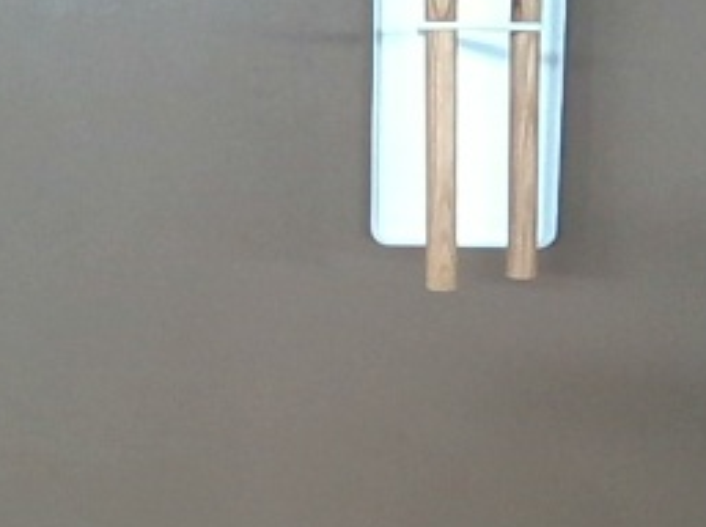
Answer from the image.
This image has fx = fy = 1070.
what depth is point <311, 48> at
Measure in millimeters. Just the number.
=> 605
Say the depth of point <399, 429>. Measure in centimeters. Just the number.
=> 64
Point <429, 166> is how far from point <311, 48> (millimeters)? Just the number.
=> 154
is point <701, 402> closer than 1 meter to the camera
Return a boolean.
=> True
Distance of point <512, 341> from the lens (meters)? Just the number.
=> 0.63
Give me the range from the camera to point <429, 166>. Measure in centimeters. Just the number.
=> 49
